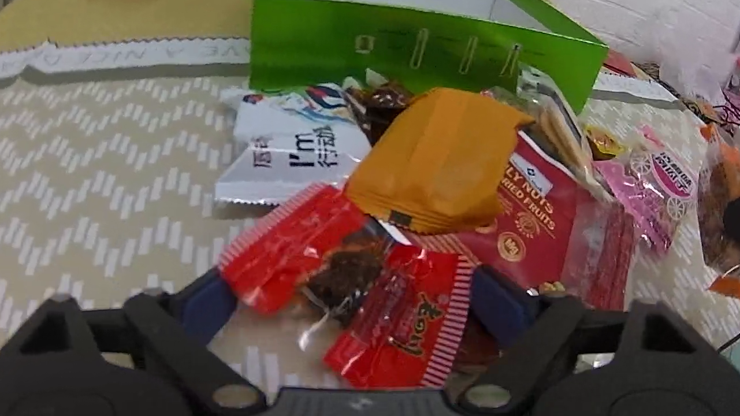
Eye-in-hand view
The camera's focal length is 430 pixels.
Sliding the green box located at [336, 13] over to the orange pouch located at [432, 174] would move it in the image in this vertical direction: down.
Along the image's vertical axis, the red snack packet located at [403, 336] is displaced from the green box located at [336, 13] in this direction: down.
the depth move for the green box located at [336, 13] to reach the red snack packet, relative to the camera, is closer
